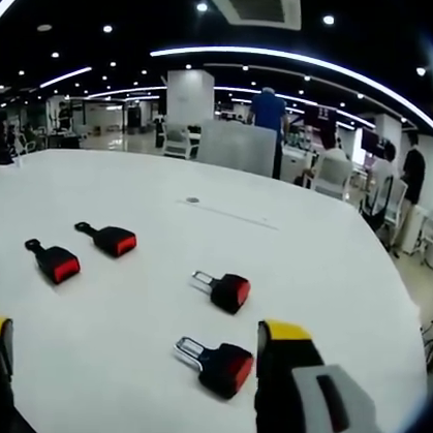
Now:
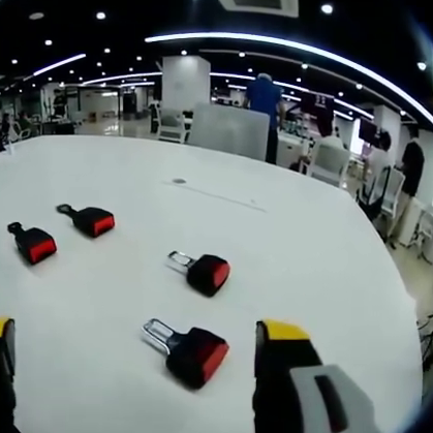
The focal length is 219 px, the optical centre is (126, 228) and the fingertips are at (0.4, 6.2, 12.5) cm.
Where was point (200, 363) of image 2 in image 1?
[232, 376]
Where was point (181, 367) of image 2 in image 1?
[214, 381]
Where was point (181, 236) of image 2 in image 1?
[199, 255]
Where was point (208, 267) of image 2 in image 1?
[231, 286]
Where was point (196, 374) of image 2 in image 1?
[228, 387]
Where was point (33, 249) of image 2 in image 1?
[57, 269]
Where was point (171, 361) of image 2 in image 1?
[203, 375]
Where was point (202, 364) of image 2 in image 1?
[233, 377]
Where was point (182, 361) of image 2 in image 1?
[215, 375]
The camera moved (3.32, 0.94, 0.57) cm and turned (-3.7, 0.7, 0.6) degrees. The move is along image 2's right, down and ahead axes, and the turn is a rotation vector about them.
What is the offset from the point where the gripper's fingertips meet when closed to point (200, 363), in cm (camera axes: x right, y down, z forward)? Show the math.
Same point in image 1: (232, 376)
Lens distortion: too large to triangulate
Depth ≈ 15.2 cm
Right of the camera ≈ 6.3 cm
Down from the camera ≈ 11.5 cm
Offset = (right, down, depth) − fingertips = (6.3, 11.5, 15.2) − (0.4, 6.2, 12.5) = (5.9, 5.3, 2.7) cm
Between the fingers? no
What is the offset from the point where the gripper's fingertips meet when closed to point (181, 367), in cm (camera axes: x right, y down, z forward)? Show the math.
Same point in image 1: (214, 381)
Lens distortion: too large to triangulate
Depth ≈ 16.0 cm
Right of the camera ≈ 4.8 cm
Down from the camera ≈ 12.3 cm
Offset = (right, down, depth) − fingertips = (4.8, 12.3, 16.0) − (0.4, 6.2, 12.5) = (4.4, 6.1, 3.5) cm
Between the fingers? no
